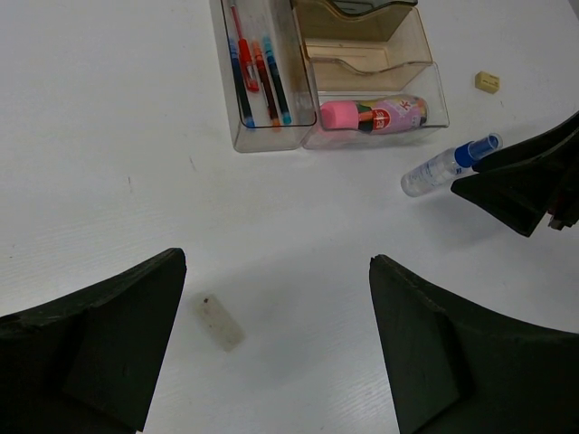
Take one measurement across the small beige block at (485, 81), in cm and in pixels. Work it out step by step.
Actual size ≈ 3.7 cm
Edges: (475, 77), (498, 87)
Apparent size = sqrt((498 - 475)^2 + (87 - 77)^2) = 25 px
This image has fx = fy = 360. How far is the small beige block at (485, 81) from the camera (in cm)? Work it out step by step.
Distance from the camera = focal length * actual size / apparent size = 360 * 3.7 / 25 = 53.3 cm
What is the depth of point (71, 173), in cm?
33.5
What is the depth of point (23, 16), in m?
0.36
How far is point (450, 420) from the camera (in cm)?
7.6
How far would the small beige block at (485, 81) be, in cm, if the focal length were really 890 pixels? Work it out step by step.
Distance from the camera = focal length * actual size / apparent size = 890 * 3.7 / 25 = 131.7 cm
